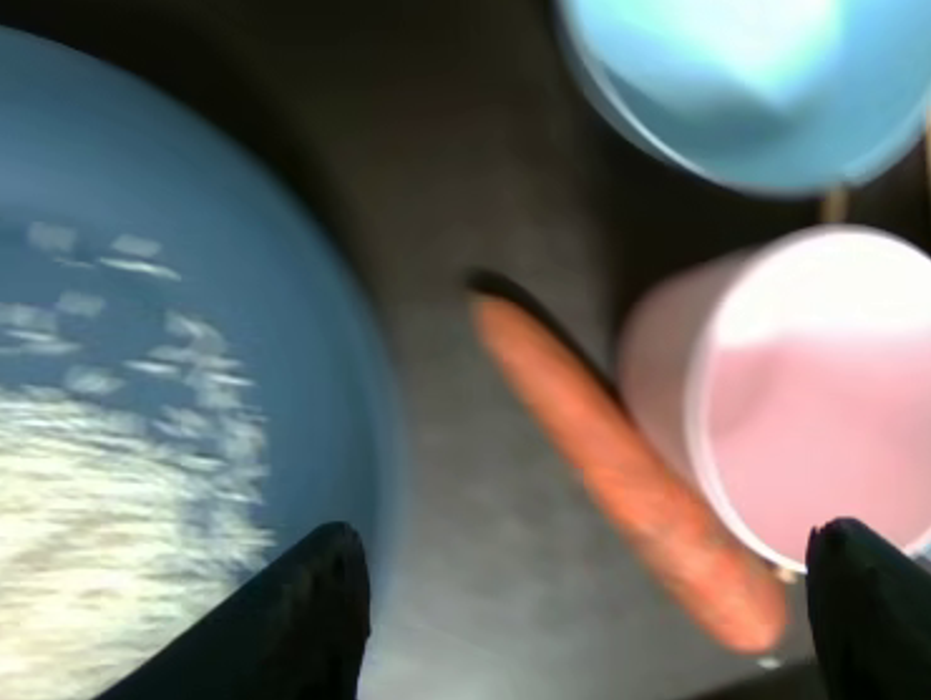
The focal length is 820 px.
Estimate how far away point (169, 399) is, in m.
0.212
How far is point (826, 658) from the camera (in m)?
0.091
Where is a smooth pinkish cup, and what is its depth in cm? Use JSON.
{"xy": [803, 356], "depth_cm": 23.9}
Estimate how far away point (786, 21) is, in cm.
26.2
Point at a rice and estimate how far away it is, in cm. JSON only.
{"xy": [16, 540], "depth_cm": 19.8}
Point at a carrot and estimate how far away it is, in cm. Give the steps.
Pixel: (698, 560)
Edges: (474, 308), (775, 643)
Apparent span = √((775 - 474)² + (643 - 308)²) = 450 px
Actual span ≈ 13.3 cm
Depth = focal length · actual span / apparent span = 820 · 13.3 / 450 = 24.2 cm
